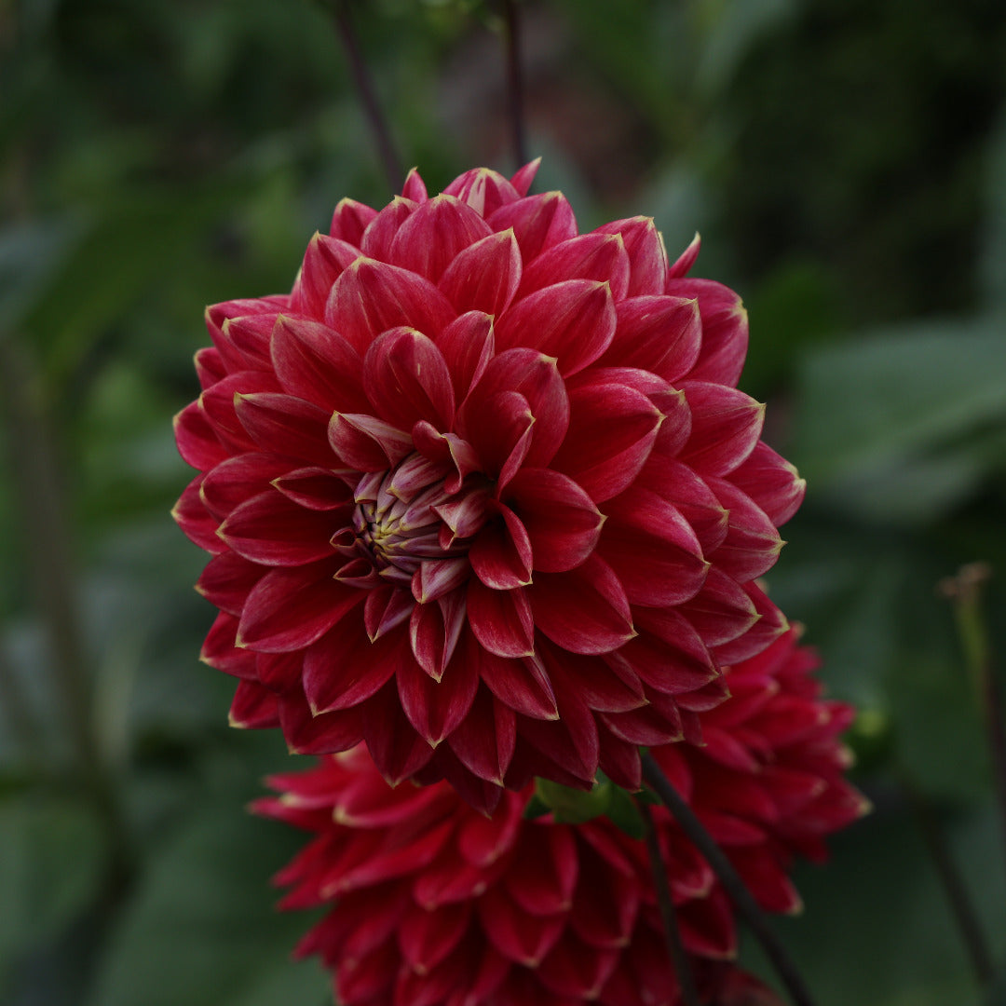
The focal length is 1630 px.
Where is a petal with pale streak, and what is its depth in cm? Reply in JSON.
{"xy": [385, 303], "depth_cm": 26.7}
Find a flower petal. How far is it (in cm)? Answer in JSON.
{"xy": [294, 607], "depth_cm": 27.2}
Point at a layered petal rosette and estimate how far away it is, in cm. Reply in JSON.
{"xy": [482, 492], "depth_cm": 27.4}
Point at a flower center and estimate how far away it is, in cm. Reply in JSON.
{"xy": [406, 523], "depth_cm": 26.3}
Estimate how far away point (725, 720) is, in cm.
30.4
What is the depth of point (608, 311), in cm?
26.0
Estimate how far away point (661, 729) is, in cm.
25.8
